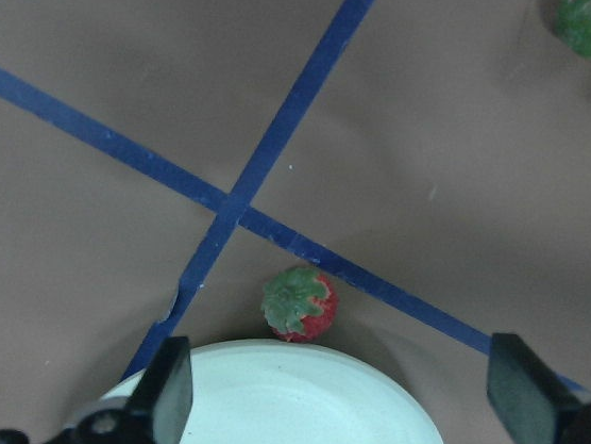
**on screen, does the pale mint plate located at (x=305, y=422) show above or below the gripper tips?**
below

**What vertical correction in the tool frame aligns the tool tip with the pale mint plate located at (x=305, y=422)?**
down by 7.7 centimetres

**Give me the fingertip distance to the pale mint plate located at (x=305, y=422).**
10.8 centimetres

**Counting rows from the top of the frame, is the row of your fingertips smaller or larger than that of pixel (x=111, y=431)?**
smaller

